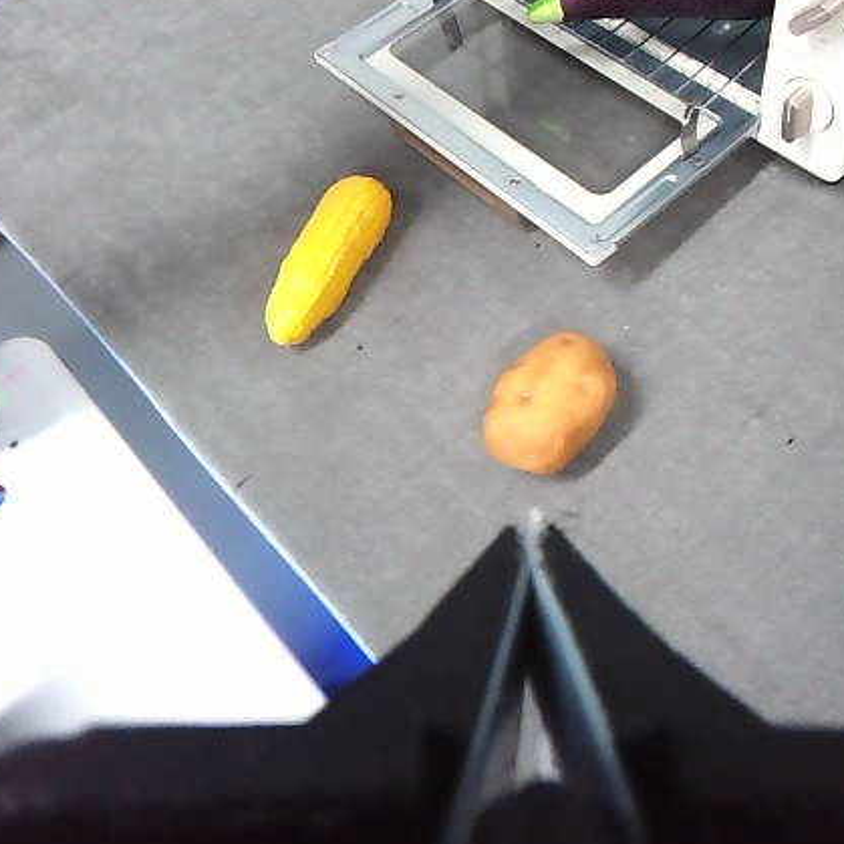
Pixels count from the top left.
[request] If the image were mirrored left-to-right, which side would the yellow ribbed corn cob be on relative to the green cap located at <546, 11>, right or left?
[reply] right
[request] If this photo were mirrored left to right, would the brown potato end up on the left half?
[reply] yes
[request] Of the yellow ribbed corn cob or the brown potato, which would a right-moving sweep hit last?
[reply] the brown potato
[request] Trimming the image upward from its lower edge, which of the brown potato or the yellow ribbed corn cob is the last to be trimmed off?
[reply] the yellow ribbed corn cob
